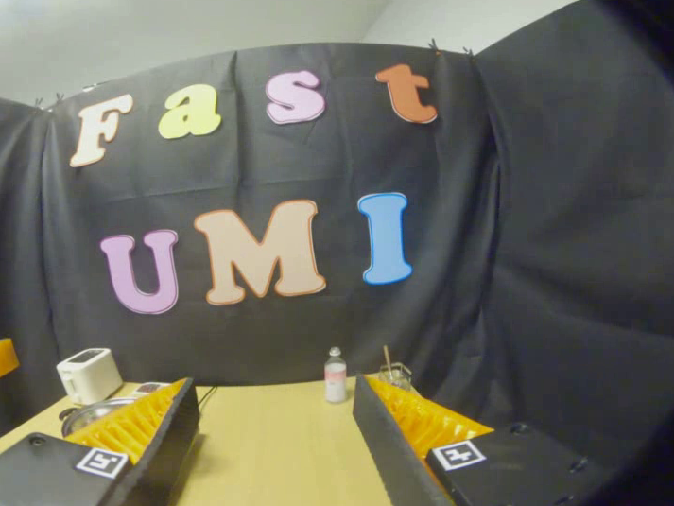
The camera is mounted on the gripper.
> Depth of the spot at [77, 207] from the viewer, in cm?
68.2 cm
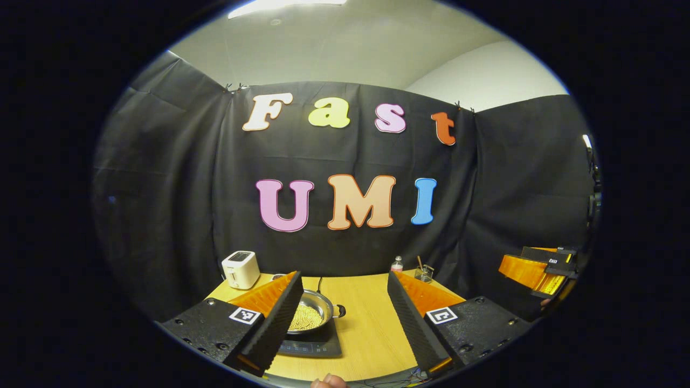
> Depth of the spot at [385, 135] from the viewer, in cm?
88.6 cm
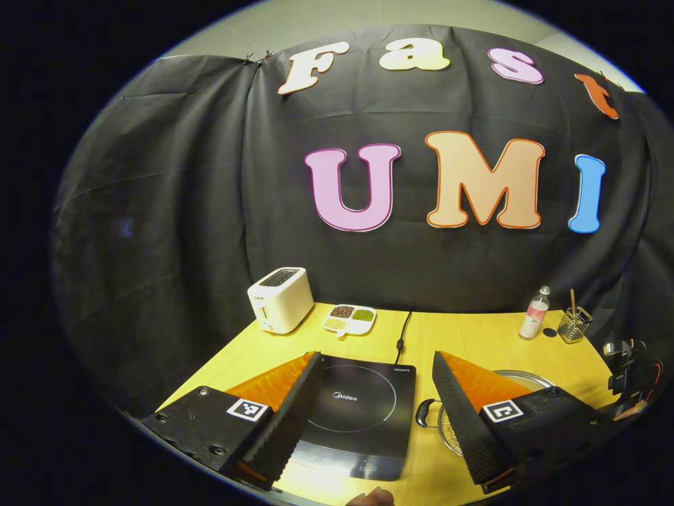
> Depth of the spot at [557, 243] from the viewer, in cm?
43.8 cm
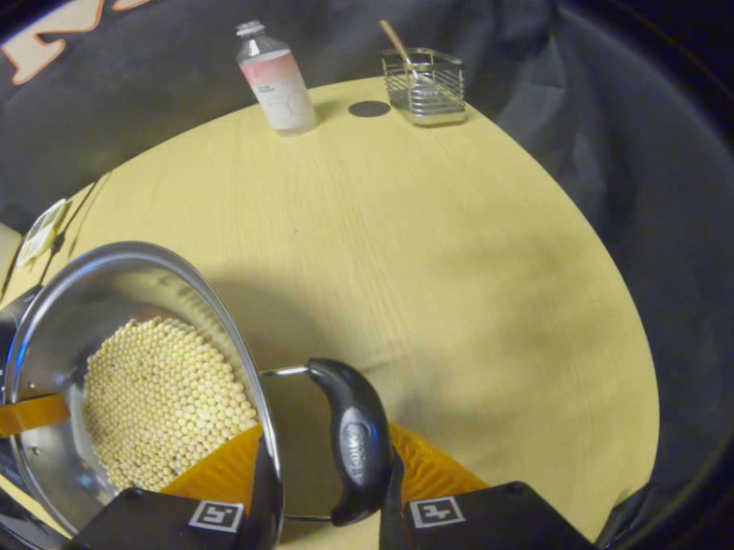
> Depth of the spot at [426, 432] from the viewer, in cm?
16.6 cm
